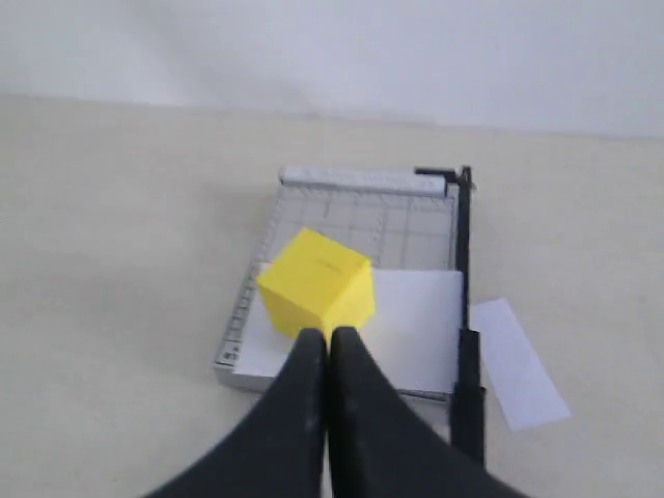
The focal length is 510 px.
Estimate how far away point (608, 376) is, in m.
0.388
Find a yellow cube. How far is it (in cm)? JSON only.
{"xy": [316, 285], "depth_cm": 35.3}
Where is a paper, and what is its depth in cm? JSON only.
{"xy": [531, 402], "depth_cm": 38.2}
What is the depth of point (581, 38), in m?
0.491
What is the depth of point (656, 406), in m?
0.368
